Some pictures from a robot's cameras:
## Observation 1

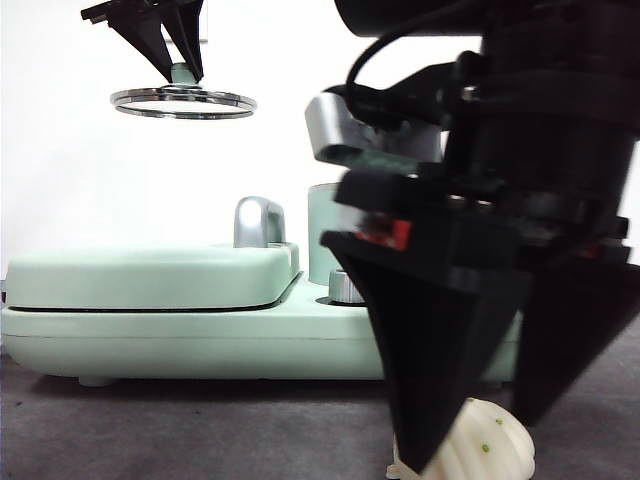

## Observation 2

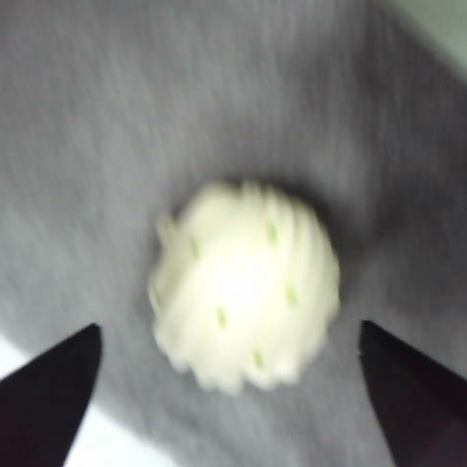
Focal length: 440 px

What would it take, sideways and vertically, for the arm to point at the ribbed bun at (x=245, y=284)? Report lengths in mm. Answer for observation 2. right: 3, up: 17
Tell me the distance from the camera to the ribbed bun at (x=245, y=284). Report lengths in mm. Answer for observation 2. 115
